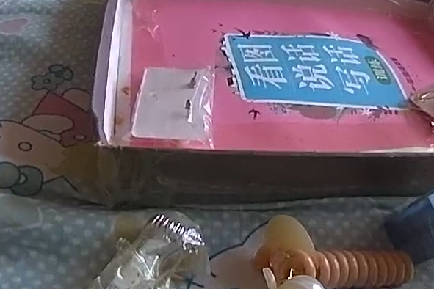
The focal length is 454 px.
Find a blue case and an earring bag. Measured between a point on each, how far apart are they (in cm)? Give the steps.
Blue case: at (432, 221), depth ≈ 19.3 cm
Earring bag: at (170, 104), depth ≈ 24.6 cm
Offset in the image plane ≈ 14.0 cm
Depth offset = 24.6 - 19.3 = 5.3 cm
Total distance = √(offset in the image plane² + depth offset²) = √(14.0² + 5.3²) = 15.0 cm
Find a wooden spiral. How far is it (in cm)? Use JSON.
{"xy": [357, 268], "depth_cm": 19.9}
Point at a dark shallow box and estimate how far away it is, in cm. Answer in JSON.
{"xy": [329, 166], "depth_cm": 20.3}
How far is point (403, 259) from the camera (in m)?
0.205
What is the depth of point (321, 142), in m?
0.255
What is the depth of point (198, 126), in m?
0.232
